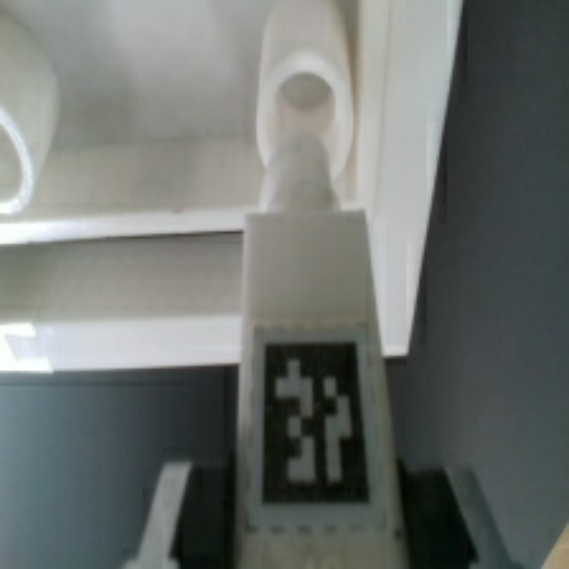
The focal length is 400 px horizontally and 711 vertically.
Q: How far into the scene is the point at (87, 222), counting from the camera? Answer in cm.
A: 15.8
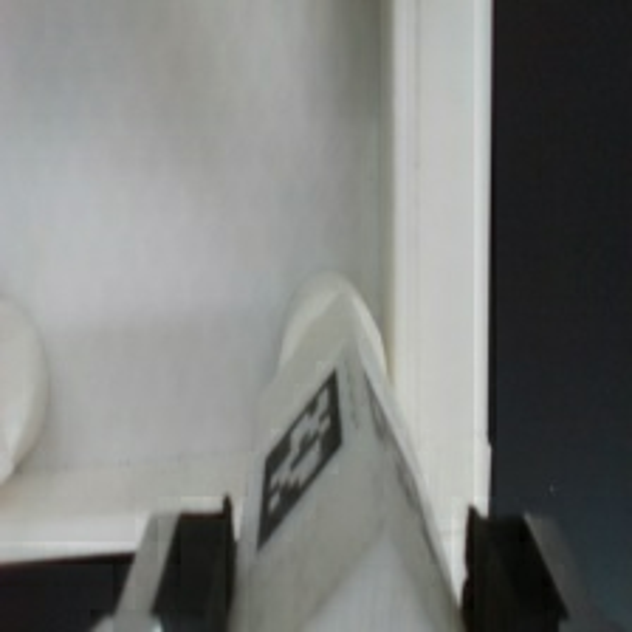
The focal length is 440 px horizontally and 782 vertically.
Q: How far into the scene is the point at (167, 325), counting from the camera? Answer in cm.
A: 15.5
